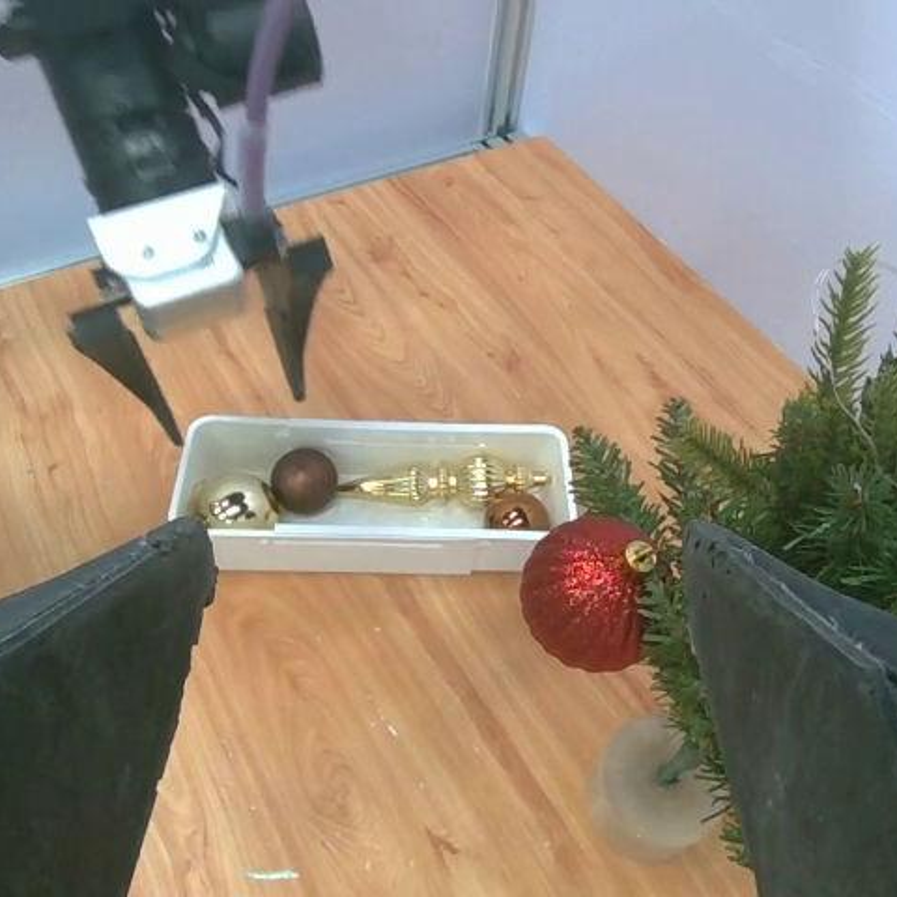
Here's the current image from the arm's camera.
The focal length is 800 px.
in this photo, which way does the red glitter bauble have to slide to end up at the shiny gold ball at (x=238, y=505): right or left?
(A) right
(B) left
Answer:
(B) left
relative to the camera, is the dark brown ball at (x=303, y=481) farther or closer than the red glitter bauble?
(A) closer
(B) farther
Answer:
(B) farther
Pretend the robot grabs the dark brown ball at (x=303, y=481) and brings it to the red glitter bauble. Does the gripper carry it left or right in the frame?
(A) right
(B) left
Answer:
(A) right
Is the dark brown ball at (x=303, y=481) skinnier than 0.02 meters?
(A) No
(B) Yes
Answer:
(A) No
Does the shiny gold ball at (x=238, y=505) lie farther from the camera than the red glitter bauble, or closer to it?
(A) closer
(B) farther
Answer:
(B) farther
